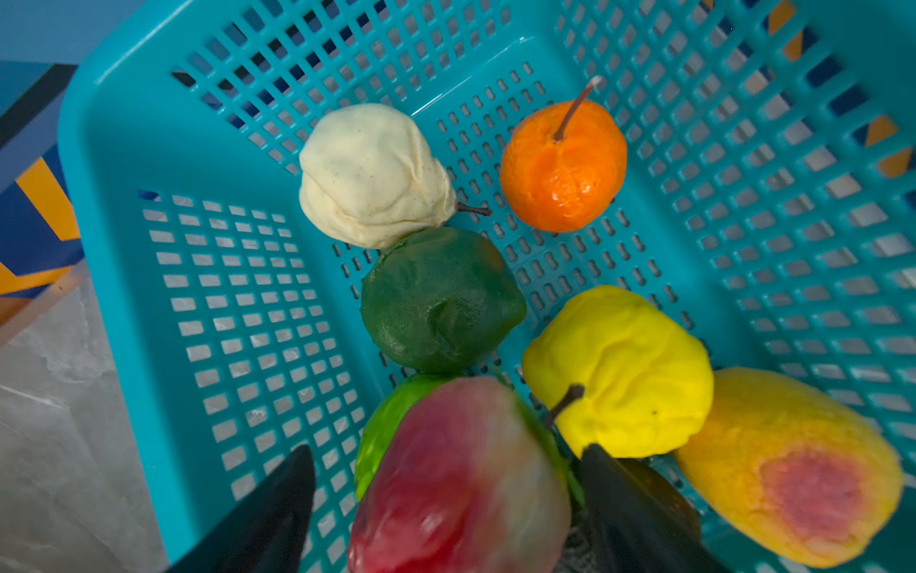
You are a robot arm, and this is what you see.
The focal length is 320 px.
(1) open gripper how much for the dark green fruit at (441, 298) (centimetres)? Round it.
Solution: 7 centimetres
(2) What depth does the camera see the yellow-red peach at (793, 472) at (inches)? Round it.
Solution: 4 inches
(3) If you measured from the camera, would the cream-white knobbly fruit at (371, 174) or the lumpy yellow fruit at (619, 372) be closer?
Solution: the lumpy yellow fruit
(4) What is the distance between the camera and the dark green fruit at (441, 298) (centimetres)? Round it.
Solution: 13 centimetres
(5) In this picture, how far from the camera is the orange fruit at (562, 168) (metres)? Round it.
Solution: 0.15 metres
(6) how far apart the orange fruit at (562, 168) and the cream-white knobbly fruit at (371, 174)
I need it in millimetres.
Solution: 88 millimetres
